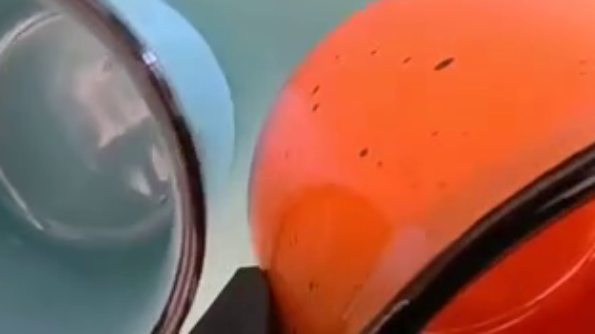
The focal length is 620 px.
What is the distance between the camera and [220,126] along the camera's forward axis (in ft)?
0.71

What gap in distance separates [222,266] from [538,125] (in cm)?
17.5

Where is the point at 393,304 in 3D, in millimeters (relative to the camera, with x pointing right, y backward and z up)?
(10, -69, -15)

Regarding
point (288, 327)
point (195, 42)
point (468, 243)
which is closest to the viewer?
point (468, 243)

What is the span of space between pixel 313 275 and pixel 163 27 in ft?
0.44

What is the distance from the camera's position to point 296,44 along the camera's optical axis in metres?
0.21

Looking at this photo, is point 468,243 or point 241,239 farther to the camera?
point 241,239

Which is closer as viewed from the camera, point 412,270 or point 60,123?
point 412,270

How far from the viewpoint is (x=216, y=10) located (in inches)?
8.41

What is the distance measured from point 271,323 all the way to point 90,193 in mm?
155

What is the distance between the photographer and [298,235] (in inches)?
4.07

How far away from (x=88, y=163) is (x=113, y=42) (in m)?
0.10

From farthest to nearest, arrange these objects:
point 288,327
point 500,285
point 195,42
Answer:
point 195,42, point 500,285, point 288,327

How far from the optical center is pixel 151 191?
0.22m

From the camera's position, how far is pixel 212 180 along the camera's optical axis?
0.741 ft

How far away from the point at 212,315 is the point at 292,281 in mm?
17

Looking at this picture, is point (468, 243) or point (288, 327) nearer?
point (468, 243)

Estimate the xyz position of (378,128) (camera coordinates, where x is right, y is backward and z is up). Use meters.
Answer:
(0.013, -0.106, 0.006)

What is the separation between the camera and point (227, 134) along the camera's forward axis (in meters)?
0.22

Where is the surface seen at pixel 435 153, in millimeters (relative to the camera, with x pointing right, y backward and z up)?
(19, -90, 2)

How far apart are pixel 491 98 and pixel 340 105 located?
1.43 inches

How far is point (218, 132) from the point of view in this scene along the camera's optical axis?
0.707ft

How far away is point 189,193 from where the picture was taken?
5.44 inches
